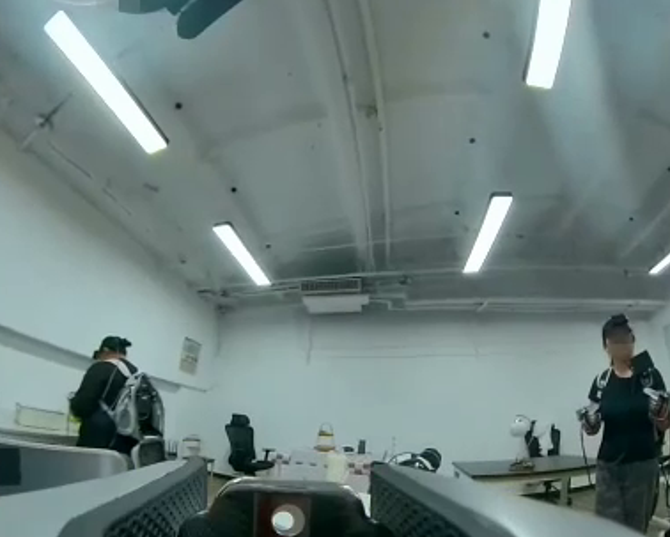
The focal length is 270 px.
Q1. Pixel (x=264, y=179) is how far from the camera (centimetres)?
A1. 271.7 centimetres

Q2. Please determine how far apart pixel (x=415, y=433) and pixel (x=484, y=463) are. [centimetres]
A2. 143.8 centimetres

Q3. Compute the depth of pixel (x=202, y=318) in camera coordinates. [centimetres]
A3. 394.3 centimetres

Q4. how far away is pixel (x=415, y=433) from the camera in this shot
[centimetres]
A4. 313.4 centimetres

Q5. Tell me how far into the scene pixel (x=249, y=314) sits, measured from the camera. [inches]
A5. 174.9 inches

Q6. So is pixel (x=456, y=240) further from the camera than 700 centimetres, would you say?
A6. nope

